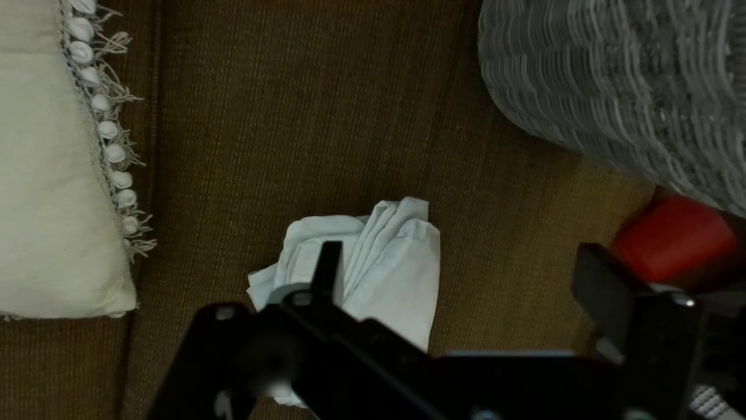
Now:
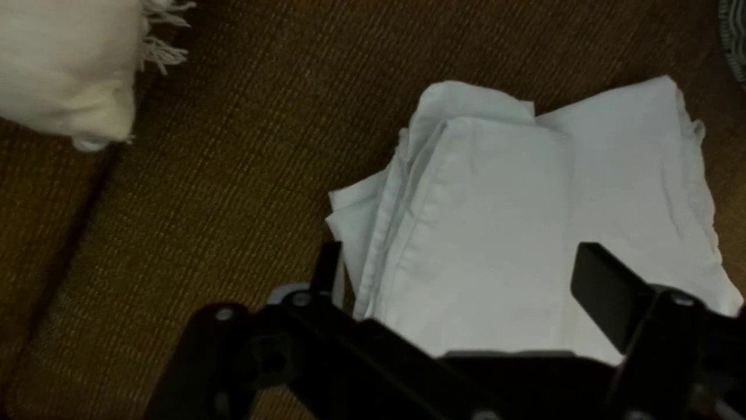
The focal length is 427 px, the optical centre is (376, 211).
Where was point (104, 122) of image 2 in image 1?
[121, 304]
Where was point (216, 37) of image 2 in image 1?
[172, 218]
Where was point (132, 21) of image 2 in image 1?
[120, 251]
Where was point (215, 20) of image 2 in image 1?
[168, 209]
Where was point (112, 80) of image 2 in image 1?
[119, 280]
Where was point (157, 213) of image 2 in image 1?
[168, 329]
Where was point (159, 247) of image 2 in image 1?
[175, 348]
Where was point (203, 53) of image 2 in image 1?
[167, 228]
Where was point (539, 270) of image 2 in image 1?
[409, 302]
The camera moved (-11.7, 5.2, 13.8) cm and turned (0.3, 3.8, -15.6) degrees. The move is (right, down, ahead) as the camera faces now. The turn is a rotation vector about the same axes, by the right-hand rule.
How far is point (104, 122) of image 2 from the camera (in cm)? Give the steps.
Match in image 1: (121, 304)
Lens distortion: small
Without the rotation = (121, 304) rotated by (-0.3, -3.8, 15.6) degrees = (64, 231)
Parallax in y = 231 - 122 = 109 px
Pixels from centre = 231 - 211 = 20 px
Depth = (focal length * move down - pixels from centre * move ahead) / parallax = (427 * 5.2 - 20 * 13.8) / 109 = (2220.4 - 276) / 109 = 1944.4 / 109 = 17.8 cm
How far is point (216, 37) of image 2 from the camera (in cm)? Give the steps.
Match in image 1: (172, 218)
Lens distortion: small
Without the rotation = (172, 218) rotated by (-0.3, -3.8, 15.6) degrees = (142, 160)
Parallax in y = 160 - 37 = 123 px
Pixels from centre = 160 - 211 = -51 px
Depth = (focal length * move down - pixels from centre * move ahead) / parallax = (427 * 5.2 - (-51) * 13.8) / 123 = (2220.4 - (-703.8)) / 123 = 2924.2 / 123 = 23.8 cm
